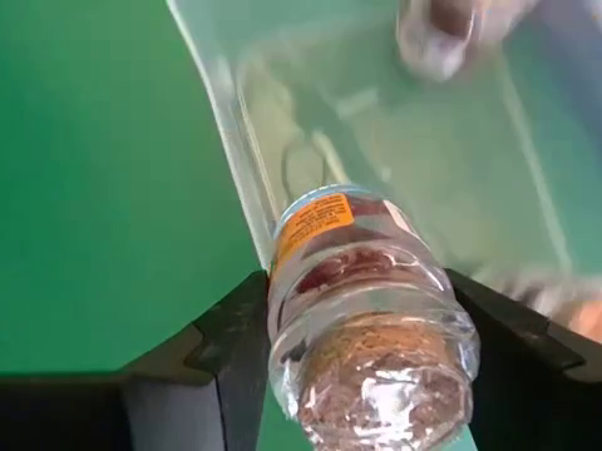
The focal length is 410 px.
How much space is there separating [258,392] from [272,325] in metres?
0.016

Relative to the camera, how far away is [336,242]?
8.5 centimetres

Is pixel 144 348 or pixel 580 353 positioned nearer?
pixel 580 353

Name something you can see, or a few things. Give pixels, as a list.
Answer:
- clear spice jar (364, 301)

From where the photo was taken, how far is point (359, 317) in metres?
0.071

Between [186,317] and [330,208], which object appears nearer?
[330,208]

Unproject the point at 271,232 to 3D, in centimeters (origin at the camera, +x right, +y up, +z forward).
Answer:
(-1.2, -0.3, 16.9)

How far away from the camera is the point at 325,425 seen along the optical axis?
72 mm

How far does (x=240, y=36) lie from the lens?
0.574ft

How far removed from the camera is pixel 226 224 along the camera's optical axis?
0.171 m

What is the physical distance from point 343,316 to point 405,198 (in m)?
0.111

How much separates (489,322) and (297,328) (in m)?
0.036

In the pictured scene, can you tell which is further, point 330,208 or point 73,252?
point 73,252

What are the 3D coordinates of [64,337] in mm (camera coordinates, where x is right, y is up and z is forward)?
(-96, -46, 166)

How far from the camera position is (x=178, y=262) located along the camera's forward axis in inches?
6.67

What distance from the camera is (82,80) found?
17.3 centimetres

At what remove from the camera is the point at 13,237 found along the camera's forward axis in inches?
6.61

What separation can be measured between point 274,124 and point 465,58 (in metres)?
0.084
